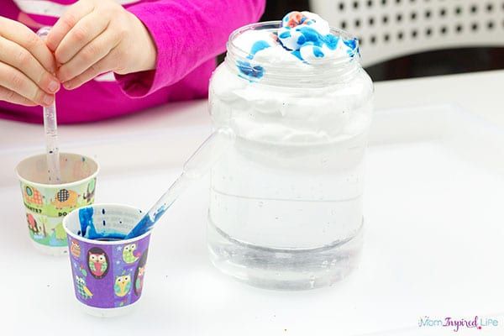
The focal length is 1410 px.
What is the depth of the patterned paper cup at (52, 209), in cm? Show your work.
Opposite edges: (60, 152), (59, 253)
Actual size ≈ 6.9 cm
Apparent size = sqrt((60 - 59)^2 + (253 - 152)^2) = 101 px
Distance from the camera = focal length * actual size / apparent size = 1410 * 6.9 / 101 = 96.3 cm
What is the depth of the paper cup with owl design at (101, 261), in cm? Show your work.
Opposite edges: (106, 203), (106, 316)
Actual size ≈ 7.2 cm
Apparent size = 316 - 203 = 113 px
Distance from the camera = focal length * actual size / apparent size = 1410 * 7.2 / 113 = 89.8 cm
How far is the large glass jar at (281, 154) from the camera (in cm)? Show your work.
Opposite edges: (279, 21), (279, 288)
Actual size ≈ 17.7 cm
Apparent size = 288 - 21 = 267 px
Distance from the camera = focal length * actual size / apparent size = 1410 * 17.7 / 267 = 93.5 cm
